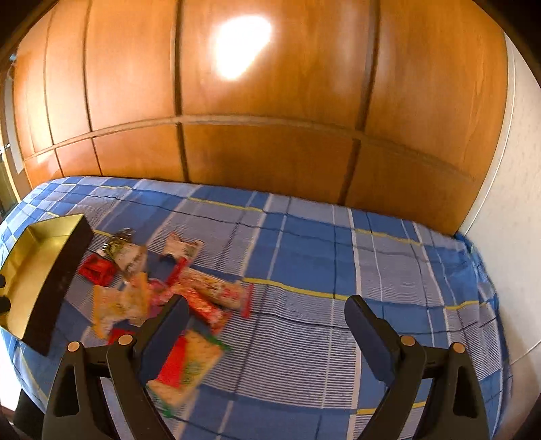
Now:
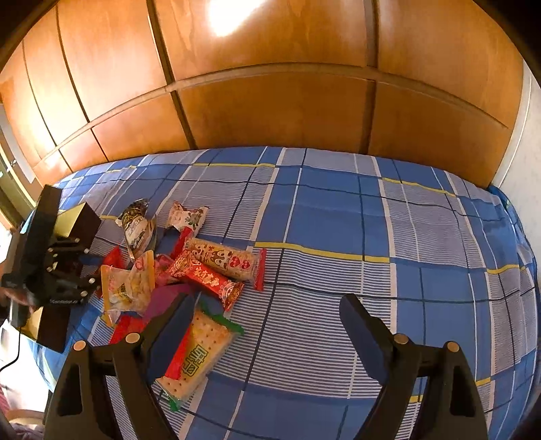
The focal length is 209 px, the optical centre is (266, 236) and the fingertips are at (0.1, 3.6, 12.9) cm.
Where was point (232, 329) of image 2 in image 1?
[222, 348]
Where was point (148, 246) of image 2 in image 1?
[143, 269]
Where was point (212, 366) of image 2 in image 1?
[203, 380]
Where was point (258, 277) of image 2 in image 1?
[245, 307]
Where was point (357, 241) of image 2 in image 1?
[330, 282]
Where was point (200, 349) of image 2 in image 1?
[194, 363]
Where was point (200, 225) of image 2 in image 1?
[195, 257]
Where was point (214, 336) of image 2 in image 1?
[207, 353]
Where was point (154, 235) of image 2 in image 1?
[150, 260]
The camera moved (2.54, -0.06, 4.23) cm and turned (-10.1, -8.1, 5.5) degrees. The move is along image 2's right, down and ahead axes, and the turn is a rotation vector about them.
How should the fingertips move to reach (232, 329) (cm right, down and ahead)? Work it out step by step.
Match in image 1: (222, 348)
Lens distortion: large, but it mostly cancels out here
Corrected for the turn = (222, 348) rotated by (10.1, 8.1, -5.5) degrees = (262, 305)
Disparity in x = 262 - 232 = 30 px
Pixels from centre = 262 - 266 = -4 px
Depth = (focal length * move right - pixels from centre * move ahead) / disparity = (209 * 2.54 - (-4) * 4.23) / 30 = (530.86 - (-16.92)) / 30 = 547.78 / 30 = 18.3 cm
Right of the camera ~ -3.2 cm
Down from the camera ~ 8.8 cm
From the fingertips = (right, down, depth) - fingertips = (-3.2, 8.8, 18.3) - (0.1, 3.6, 12.9) = (-3.3, 5.2, 5.4) cm
Is that point where the fingertips would close? no
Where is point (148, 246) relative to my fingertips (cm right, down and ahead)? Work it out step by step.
Match in image 1: (143, 269)
Lens distortion: large, but it mostly cancels out here
Corrected for the turn = (143, 269) rotated by (10.1, 8.1, -5.5) degrees = (183, 240)
Disparity in x = 183 - 148 = 35 px
Pixels from centre = 183 - 266 = -83 px
Depth = (focal length * move right - pixels from centre * move ahead) / disparity = (209 * 2.54 - (-83) * 4.23) / 35 = (530.86 - (-351.09)) / 35 = 881.95 / 35 = 25.2 cm
Right of the camera ~ -16.0 cm
Down from the camera ~ 1.3 cm
From the fingertips = (right, down, depth) - fingertips = (-16.0, 1.3, 25.2) - (0.1, 3.6, 12.9) = (-16.1, -2.3, 12.3) cm
Is that point where the fingertips would close? no
